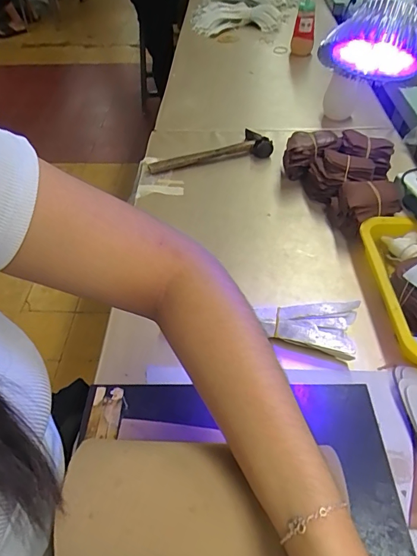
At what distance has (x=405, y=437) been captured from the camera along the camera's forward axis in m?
0.429

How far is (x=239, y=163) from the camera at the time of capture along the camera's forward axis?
31.29 inches

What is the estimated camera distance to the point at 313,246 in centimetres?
63.4

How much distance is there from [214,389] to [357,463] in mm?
221

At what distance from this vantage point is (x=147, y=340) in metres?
0.522

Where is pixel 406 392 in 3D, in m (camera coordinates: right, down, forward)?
(0.219, 0.126, 0.453)

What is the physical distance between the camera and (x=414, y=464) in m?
0.413

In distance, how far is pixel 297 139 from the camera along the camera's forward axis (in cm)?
72.4

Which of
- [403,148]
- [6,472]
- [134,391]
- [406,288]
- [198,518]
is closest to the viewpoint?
[6,472]

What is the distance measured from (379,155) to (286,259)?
0.255m

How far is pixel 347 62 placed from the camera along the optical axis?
13.57 inches

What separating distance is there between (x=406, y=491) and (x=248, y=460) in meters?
0.253

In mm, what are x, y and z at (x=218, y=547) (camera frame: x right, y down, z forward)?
(6, 163, 247)

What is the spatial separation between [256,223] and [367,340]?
259 millimetres

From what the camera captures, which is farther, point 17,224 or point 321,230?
point 321,230

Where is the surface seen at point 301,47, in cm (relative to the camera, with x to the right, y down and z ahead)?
(25.7, -63.5, 113.0)

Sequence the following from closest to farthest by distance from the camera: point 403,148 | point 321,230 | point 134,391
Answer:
point 134,391, point 321,230, point 403,148

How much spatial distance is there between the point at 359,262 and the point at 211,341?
468mm

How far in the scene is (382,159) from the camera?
2.284 feet

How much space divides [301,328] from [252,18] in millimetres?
1251

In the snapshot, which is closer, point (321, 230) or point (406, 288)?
point (406, 288)

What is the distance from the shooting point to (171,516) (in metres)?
0.251

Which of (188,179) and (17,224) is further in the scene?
(188,179)
